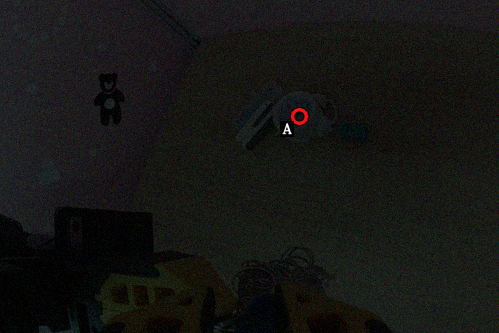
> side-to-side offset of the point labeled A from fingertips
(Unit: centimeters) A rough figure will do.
right: 10 cm
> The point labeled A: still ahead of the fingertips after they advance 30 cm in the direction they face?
yes
